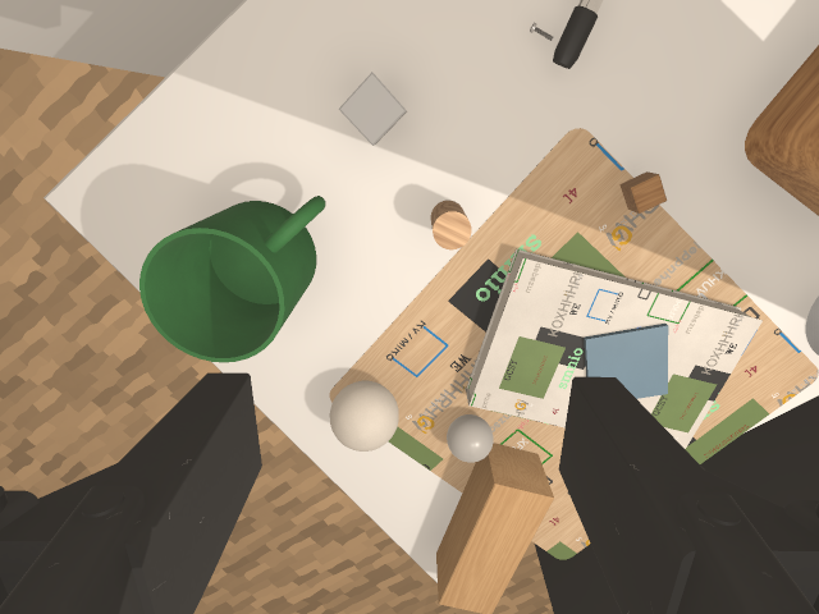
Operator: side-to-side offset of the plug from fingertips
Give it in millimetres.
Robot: 103 millimetres to the right
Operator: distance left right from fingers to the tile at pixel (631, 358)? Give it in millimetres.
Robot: 169 millimetres to the right
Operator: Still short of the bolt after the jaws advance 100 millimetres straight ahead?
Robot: Yes
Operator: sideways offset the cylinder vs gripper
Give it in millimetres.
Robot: 24 millimetres to the right
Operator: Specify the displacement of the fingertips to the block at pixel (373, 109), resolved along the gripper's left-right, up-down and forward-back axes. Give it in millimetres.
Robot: 25 millimetres to the left / 71 millimetres up / 233 millimetres forward
